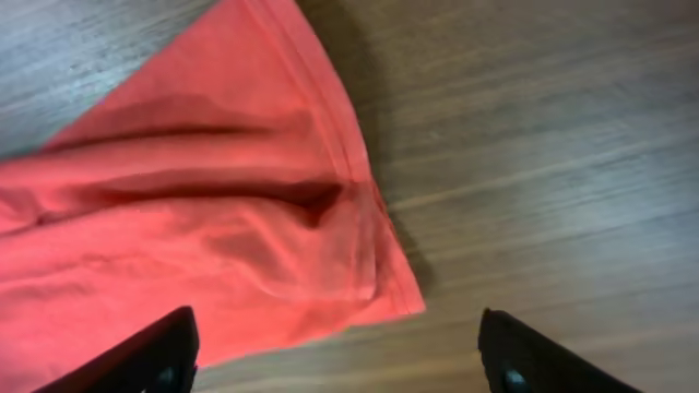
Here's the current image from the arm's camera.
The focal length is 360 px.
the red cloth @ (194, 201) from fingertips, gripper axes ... Left by 6.5 centimetres, up by 0.6 centimetres and forward by 6.5 centimetres.
